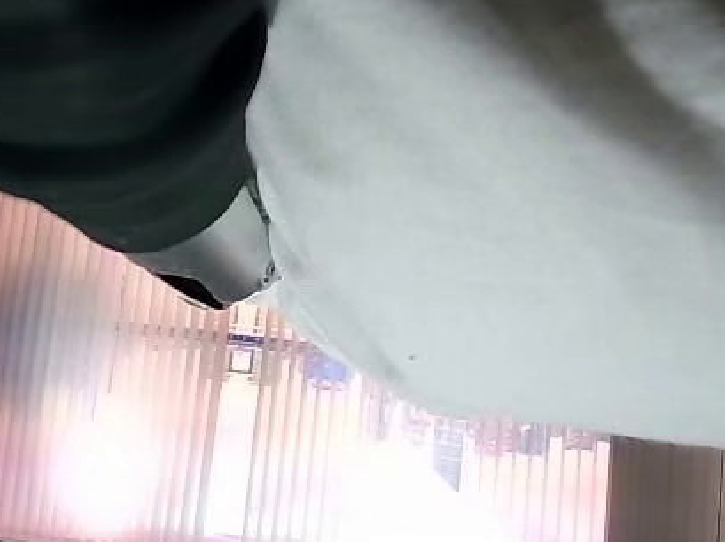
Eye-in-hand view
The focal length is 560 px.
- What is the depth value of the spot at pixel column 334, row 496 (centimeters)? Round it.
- 172cm
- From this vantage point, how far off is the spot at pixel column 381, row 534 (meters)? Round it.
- 1.70m
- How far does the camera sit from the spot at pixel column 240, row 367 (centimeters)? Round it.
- 178cm
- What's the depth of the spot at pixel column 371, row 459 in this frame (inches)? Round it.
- 68in
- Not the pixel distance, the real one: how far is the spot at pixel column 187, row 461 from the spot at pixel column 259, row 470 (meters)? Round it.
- 0.24m
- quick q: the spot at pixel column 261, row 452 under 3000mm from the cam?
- yes
